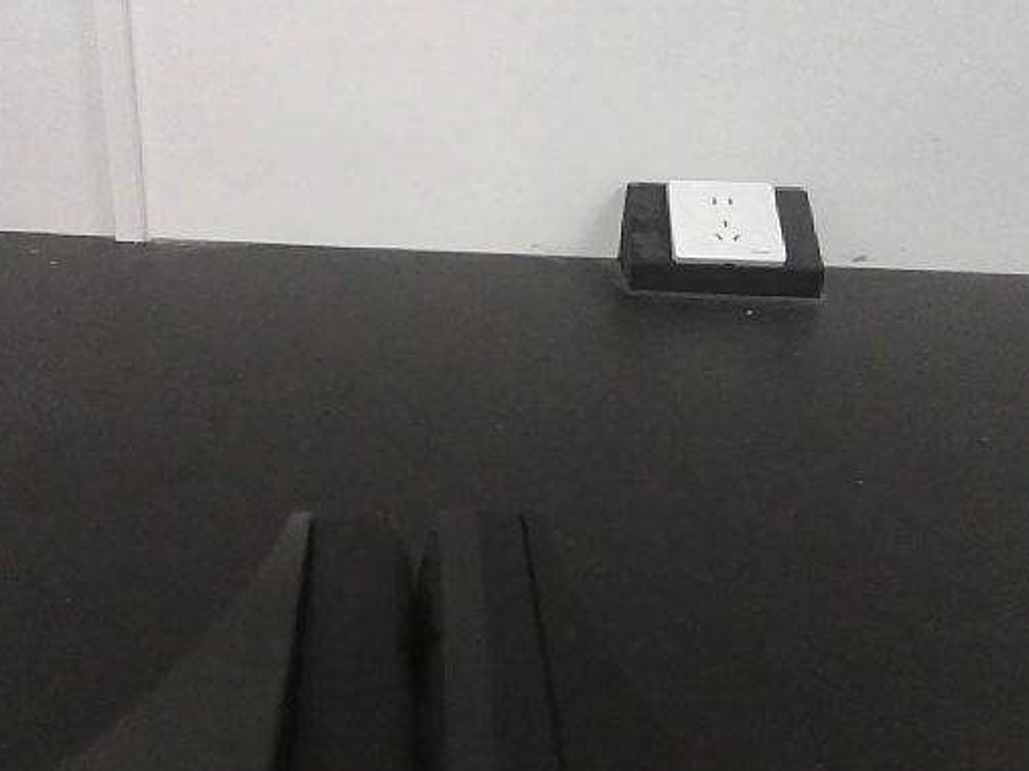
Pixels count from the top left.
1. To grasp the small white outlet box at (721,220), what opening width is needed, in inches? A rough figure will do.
3 inches
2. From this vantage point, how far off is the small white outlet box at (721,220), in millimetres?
793 millimetres
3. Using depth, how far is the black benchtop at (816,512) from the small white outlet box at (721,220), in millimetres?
359 millimetres
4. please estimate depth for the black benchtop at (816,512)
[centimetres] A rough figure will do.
48 centimetres
